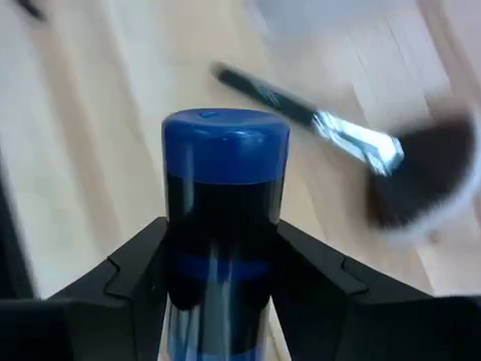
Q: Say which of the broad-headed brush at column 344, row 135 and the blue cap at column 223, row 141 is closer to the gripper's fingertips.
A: The blue cap is the closer one.
